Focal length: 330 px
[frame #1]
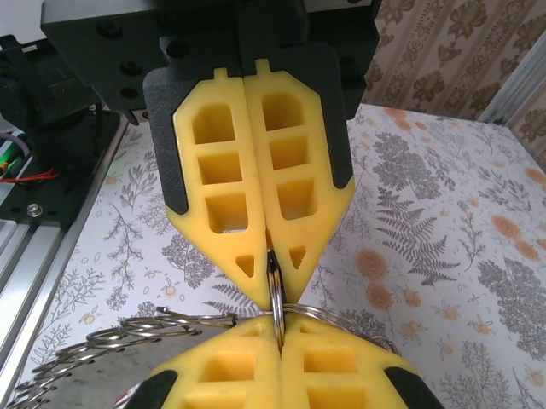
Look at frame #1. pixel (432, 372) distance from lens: 316 millimeters
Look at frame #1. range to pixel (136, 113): 133 millimeters
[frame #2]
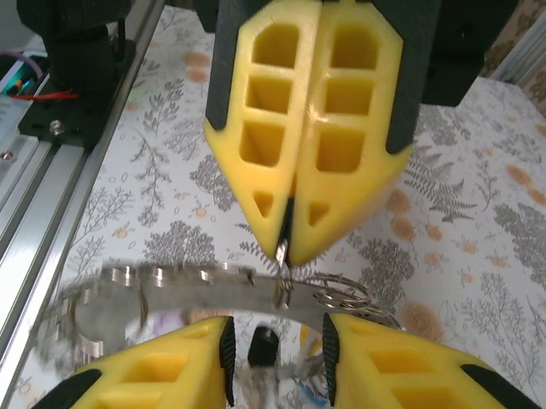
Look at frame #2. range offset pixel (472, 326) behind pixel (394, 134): 239 millimeters
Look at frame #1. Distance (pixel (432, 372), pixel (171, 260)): 280 millimeters
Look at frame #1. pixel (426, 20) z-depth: 598 millimeters
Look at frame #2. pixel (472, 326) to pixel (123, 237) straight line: 332 millimeters
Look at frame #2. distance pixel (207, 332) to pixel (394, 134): 64 millimeters
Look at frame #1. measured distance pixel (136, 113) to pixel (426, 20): 643 millimeters
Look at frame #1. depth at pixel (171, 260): 345 millimeters
